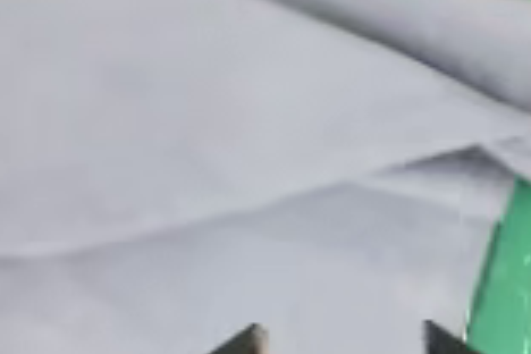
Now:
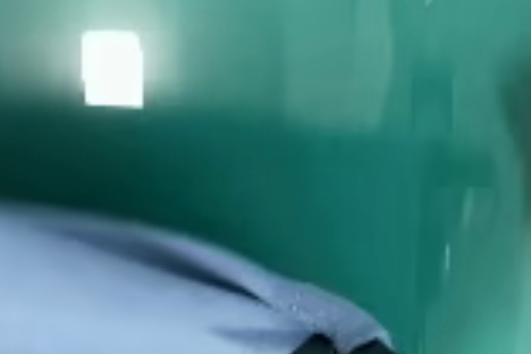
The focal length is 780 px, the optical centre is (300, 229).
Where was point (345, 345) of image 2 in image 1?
on the gripper
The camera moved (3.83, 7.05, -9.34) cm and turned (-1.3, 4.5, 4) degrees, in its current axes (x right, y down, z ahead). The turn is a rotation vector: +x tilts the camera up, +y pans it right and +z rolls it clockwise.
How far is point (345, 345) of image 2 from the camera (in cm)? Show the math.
In image 1: it moves with the camera, so can't triangulate
Depth by eye: about 15.5 cm
